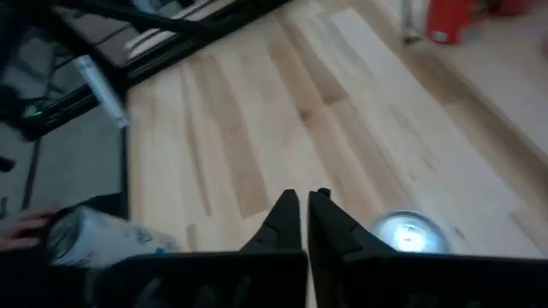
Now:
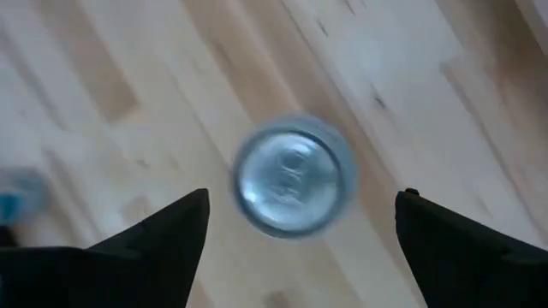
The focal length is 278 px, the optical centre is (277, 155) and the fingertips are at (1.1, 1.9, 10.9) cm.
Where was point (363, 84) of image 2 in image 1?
[444, 219]
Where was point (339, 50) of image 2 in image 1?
[425, 192]
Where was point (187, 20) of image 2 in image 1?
[317, 158]
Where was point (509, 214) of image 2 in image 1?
out of view
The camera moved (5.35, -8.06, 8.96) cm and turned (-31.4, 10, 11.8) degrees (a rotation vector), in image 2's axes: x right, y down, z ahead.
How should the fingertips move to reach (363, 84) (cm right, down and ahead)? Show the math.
Match in image 1: (444, 219)
Lens distortion: small
Without the rotation = (444, 219) rotated by (31.4, -10, -11.8) degrees = (384, 33)
Disparity in y = 33 - 84 = -51 px
Pixels from centre = 33 - 155 = -122 px
Depth = (focal length · move down - pixels from centre · move ahead) / disparity = (278 · (-8.06) - (-122) · 8.96) / (-51) = (-2240.68 - (-1093.12)) / (-51) = -1147.56 / (-51) = 22.5 cm
Right of the camera = (x - centre x) · depth / focal length = (363 - 277) · 22.5 / 278 = 7.0 cm
Down from the camera = (y - centre y) · depth / focal length = (84 - 155) · 22.5 / 278 = -5.7 cm
From the fingertips = (right, down, depth) - fingertips = (7.0, -5.7, 22.5) - (1.1, 1.9, 10.9) = (5.9, -7.6, 11.6) cm
If I closed now, would that point be between the fingertips? no
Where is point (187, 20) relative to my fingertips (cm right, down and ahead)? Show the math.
Match in image 1: (317, 158)
Lens distortion: small
Without the rotation = (317, 158) rotated by (31.4, -10, -11.8) degrees = (252, -14)
Disparity in x = 252 - 187 = 65 px
Pixels from centre = 252 - 277 = -25 px
Depth = (focal length · move right - pixels from centre · move ahead) / disparity = (278 · 5.35 - (-25) · 8.96) / 65 = (1487.3 - (-224)) / 65 = 1711.3 / 65 = 26.3 cm
Right of the camera ≈ -8.6 cm
Down from the camera ≈ -12.9 cm
From the fingertips = (right, down, depth) - fingertips = (-8.6, -12.9, 26.3) - (1.1, 1.9, 10.9) = (-9.7, -14.8, 15.4) cm
If I closed now, would that point be between the fingertips? no
